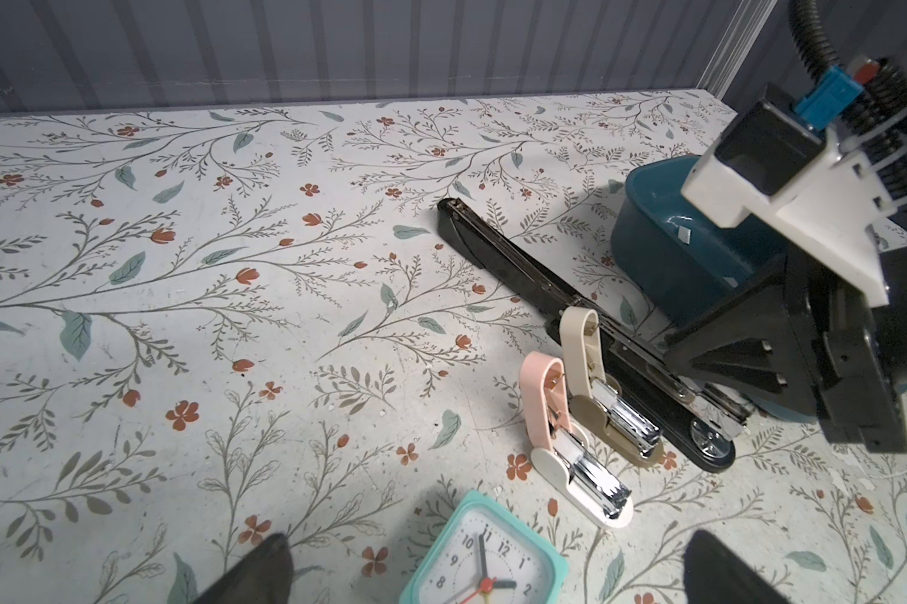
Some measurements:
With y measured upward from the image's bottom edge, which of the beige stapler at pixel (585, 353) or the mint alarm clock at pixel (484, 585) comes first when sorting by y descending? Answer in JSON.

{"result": "the beige stapler"}

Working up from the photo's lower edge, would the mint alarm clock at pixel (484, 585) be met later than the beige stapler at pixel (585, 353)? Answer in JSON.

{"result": "no"}

